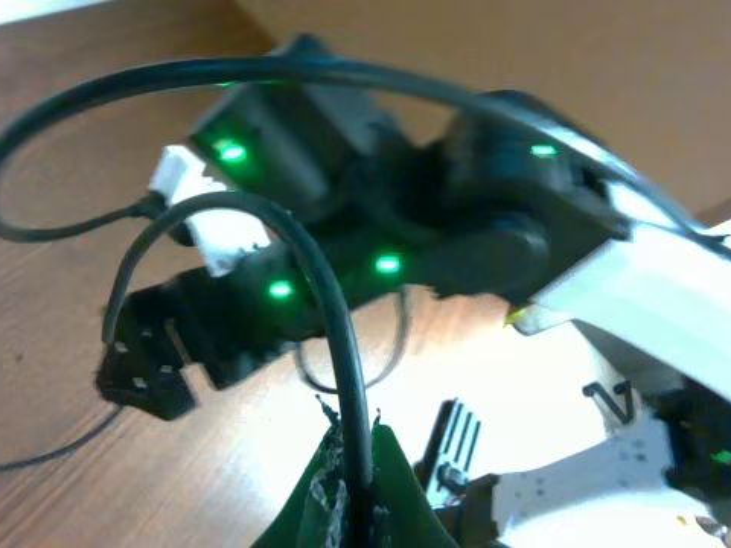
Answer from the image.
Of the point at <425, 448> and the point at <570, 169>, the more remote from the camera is the point at <425, 448>.
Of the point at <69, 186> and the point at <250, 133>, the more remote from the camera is the point at <69, 186>.
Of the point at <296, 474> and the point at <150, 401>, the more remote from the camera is the point at <296, 474>.
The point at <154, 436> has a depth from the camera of forty-seven centimetres.
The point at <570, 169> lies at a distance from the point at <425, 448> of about fifty-five centimetres.
